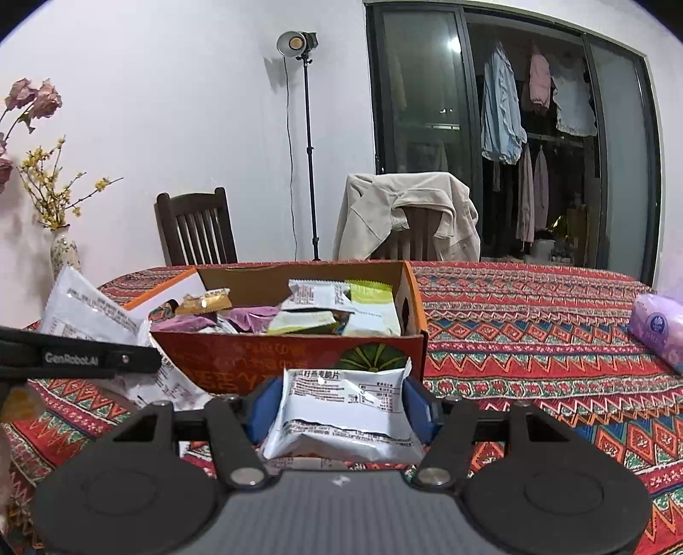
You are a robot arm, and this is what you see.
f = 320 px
So which is further, the point at (326,269) or the point at (136,141)?
=> point at (136,141)
Range to the point at (326,319)? Use metres. Leave out the unit.
=> 0.243
Estimate depth: the point at (554,169). Use metres. Leave out the unit.
=> 2.619
Give me the range from the camera to the point at (296,202). Use metres. Leave out the unit.
=> 1.813
is the point at (509,154) behind the point at (573,311) depth-wise
Answer yes or no.
=> Yes.
What distance is there between the point at (554,169) and the point at (326,269)? Use metres. Leave out the unit.
=> 3.498
Say how far the point at (326,319) is from the point at (296,202). Use metres. Leave out the unit.
=> 1.717
